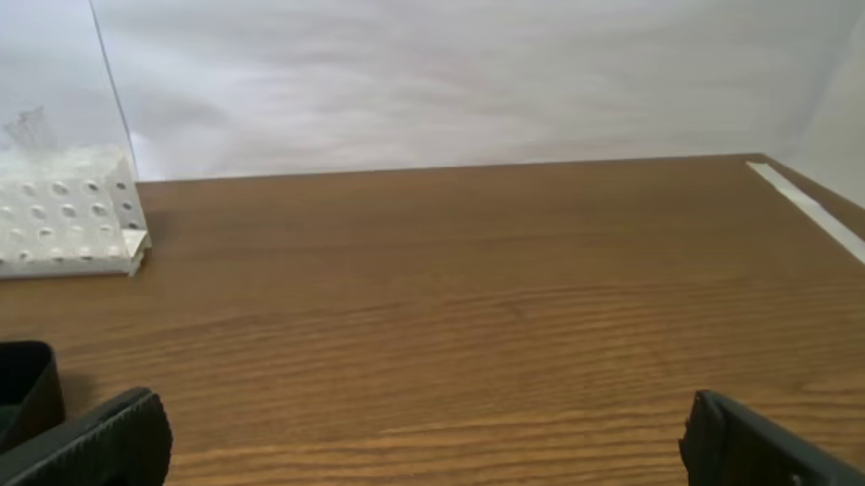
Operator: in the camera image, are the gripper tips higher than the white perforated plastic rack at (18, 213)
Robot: no
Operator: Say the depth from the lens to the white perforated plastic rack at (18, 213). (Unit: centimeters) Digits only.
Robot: 40.8
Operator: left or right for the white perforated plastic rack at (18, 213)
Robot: left
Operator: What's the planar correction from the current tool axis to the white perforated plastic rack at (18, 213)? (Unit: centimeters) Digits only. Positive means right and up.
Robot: -31.8, -9.0
